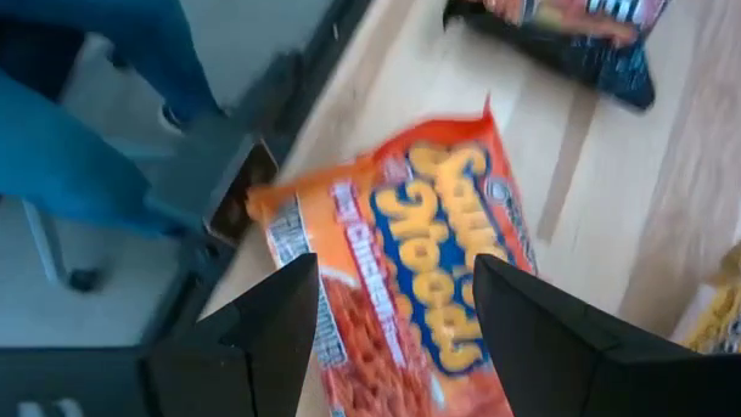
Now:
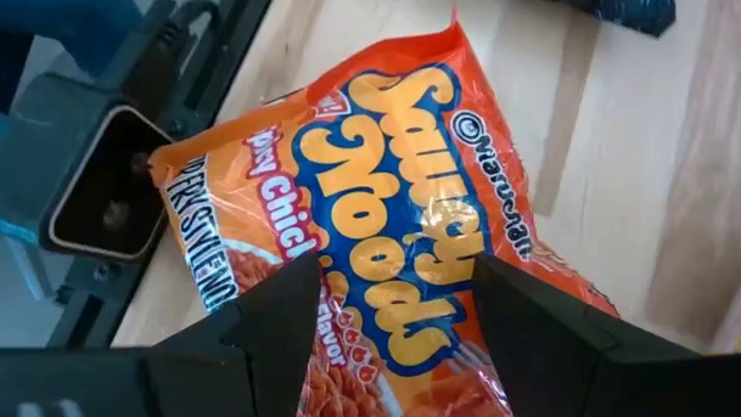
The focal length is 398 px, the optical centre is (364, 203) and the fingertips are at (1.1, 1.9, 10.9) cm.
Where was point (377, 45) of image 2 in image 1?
[428, 123]
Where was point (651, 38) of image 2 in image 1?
[637, 110]
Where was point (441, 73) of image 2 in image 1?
[477, 150]
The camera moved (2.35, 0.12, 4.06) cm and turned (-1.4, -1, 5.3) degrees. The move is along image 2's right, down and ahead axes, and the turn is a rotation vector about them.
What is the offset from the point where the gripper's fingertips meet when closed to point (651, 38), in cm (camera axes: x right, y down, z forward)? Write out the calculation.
Same point in image 1: (637, 110)
Lens distortion: small
Corrected for the turn = (637, 110) rotated by (1.4, 1, -5.3) degrees = (639, 73)
Parallax in y = 73 - 38 = 35 px
Pixels from centre = 73 - 203 = -130 px
Depth = (focal length * move down - pixels from centre * move ahead) / parallax = (398 * 0.12 - (-130) * 4.06) / 35 = (47.76 - (-527.8)) / 35 = 575.56 / 35 = 16.4 cm
Right of the camera ~ 12.0 cm
Down from the camera ~ -6.9 cm
Offset = (right, down, depth) - fingertips = (12.0, -6.9, 16.4) - (1.1, 1.9, 10.9) = (10.9, -8.8, 5.5) cm
Between the fingers? no
